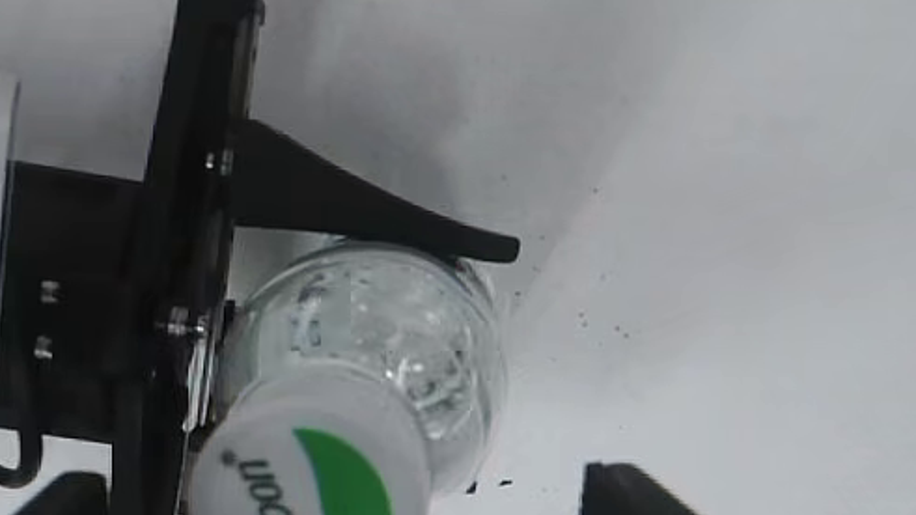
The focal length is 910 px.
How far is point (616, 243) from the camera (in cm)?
27.8
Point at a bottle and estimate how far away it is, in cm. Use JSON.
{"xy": [360, 389], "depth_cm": 12.7}
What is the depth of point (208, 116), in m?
0.220
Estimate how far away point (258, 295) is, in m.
0.194
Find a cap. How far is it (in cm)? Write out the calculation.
Location: (310, 482)
Edge pixels: (189, 496), (430, 496)
Span in pixels = 430 - 189 = 241 px
Physical span: about 3.2 cm
Distance = focal length * physical span / span in pixels = 910 * 3.2 / 241 = 12.1 cm
